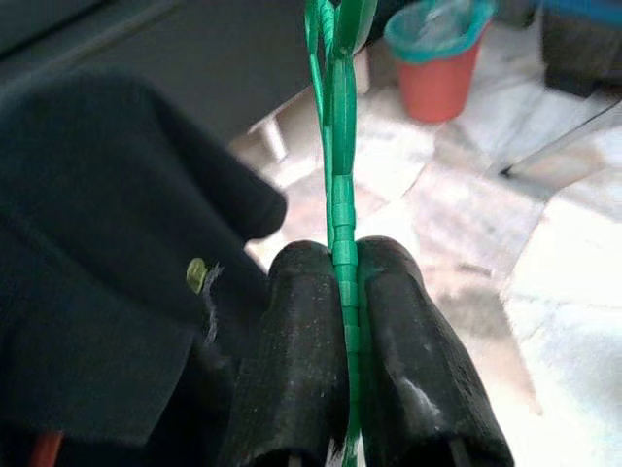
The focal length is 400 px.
viewer distance to the surface at (x=561, y=444): 65 centimeters
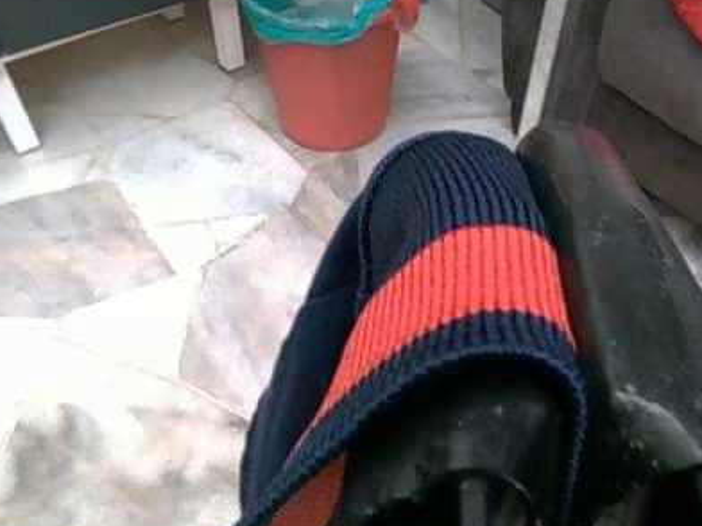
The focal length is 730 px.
viewer distance to the orange waste bin @ (x=328, y=43): 101 centimeters
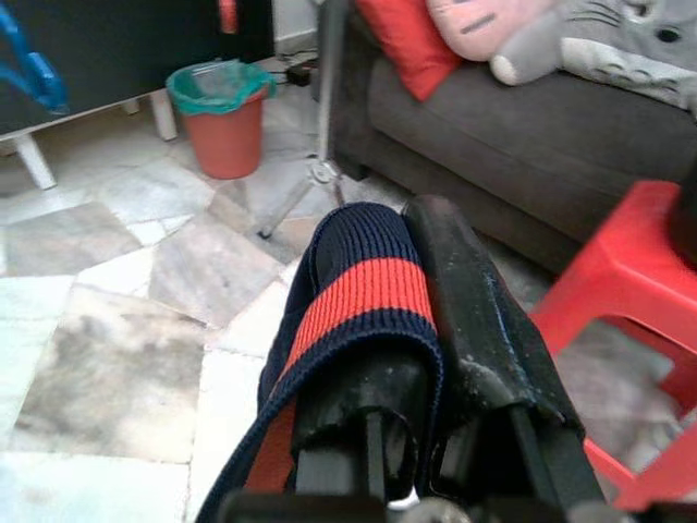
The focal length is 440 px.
viewer distance to the surface at (x=96, y=471): 73 centimeters
